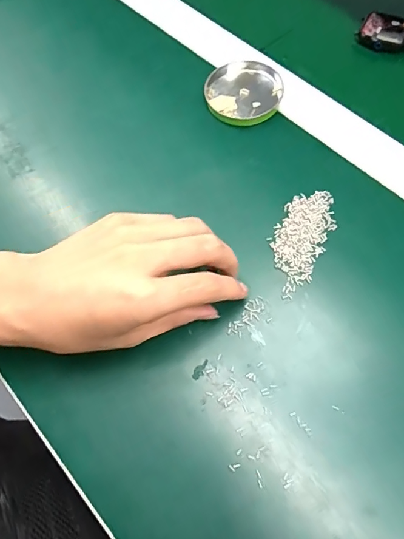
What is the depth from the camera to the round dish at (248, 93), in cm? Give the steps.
Edges: (203, 91), (283, 91)
Actual size across the line of sight ~ 7.0 cm
Apparent size = 283 - 203 = 80 px
Focal length ~ 420 px
Depth = focal length * actual size / apparent size = 420 * 7.0 / 80 = 36.8 cm
